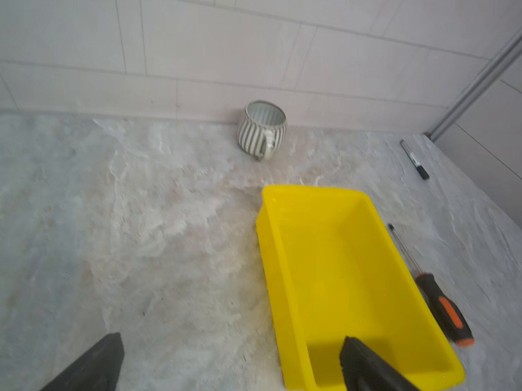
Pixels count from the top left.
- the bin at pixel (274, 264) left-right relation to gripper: right
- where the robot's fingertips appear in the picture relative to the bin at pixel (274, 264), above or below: below
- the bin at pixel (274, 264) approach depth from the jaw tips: 160 mm
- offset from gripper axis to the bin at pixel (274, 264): right 44 mm / down 105 mm
